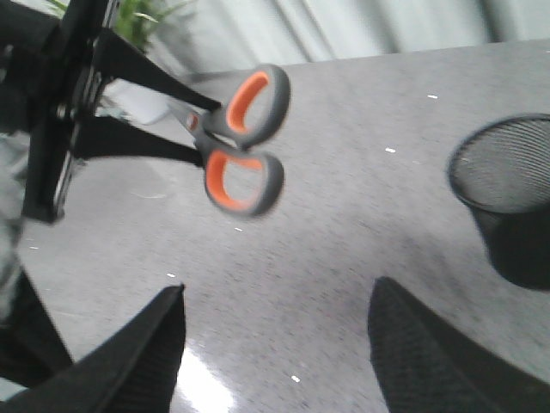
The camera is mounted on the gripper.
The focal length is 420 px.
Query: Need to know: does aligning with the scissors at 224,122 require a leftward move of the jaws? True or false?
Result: True.
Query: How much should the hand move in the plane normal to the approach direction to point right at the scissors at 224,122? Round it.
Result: Move the gripper 0.03 m left and 0.03 m up.
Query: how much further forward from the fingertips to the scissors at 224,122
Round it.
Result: Something like 0.14 m.
